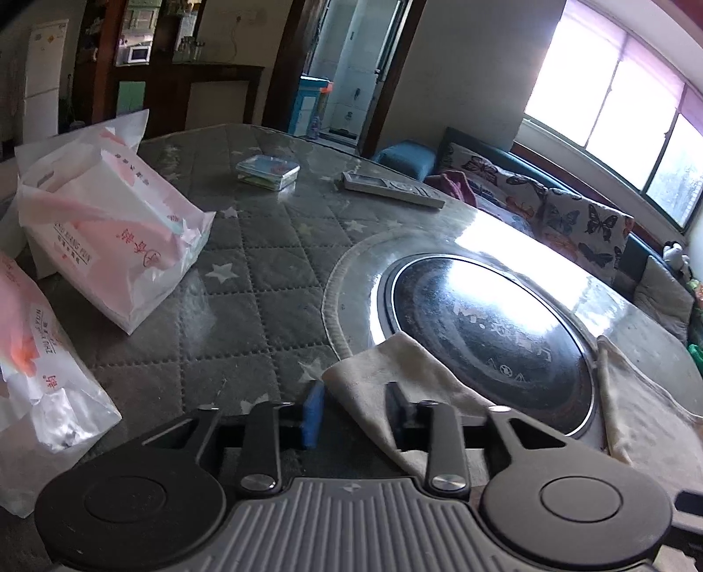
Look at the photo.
What's the camera-distance offset of point column 349, row 122 beyond point column 309, row 212?
[A] 269.8 in
[B] 91.7 in
[C] 188.3 in
[D] 131.4 in
D

Is the small box at column 268, row 172 nearer the camera than point column 534, row 436, or is it the reverse?
[A] the small box at column 268, row 172
[B] point column 534, row 436
B

depth from camera for the remote at column 391, row 189
[A] 59.6 in
[B] 17.0 in
[C] 31.9 in
[D] 9.1 in
B

Identify the one closer to the camera: point column 392, row 267 or point column 495, row 259.
[A] point column 495, row 259
[B] point column 392, row 267
B

